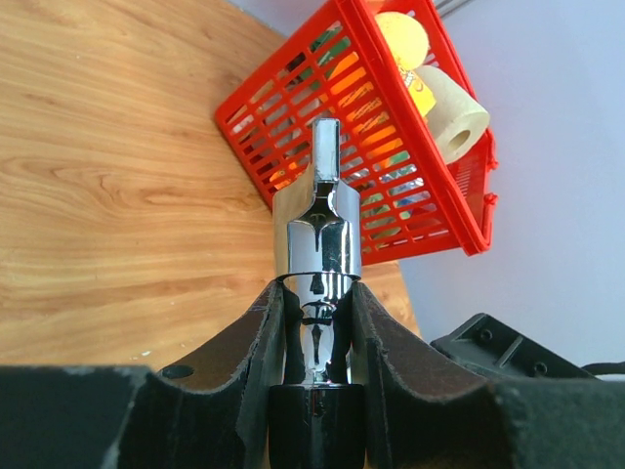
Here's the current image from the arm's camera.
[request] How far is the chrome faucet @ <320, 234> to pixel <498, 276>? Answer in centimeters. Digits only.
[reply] 76.5
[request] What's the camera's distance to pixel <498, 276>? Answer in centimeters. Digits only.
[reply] 79.9
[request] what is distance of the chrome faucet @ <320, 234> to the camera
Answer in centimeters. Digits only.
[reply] 12.6
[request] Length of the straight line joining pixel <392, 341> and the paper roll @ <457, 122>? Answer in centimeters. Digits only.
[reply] 52.3
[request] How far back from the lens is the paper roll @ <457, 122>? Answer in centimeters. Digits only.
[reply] 55.5
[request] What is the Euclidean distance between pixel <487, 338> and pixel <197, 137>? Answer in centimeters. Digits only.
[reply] 40.3
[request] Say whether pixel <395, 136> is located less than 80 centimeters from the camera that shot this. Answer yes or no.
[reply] Yes.
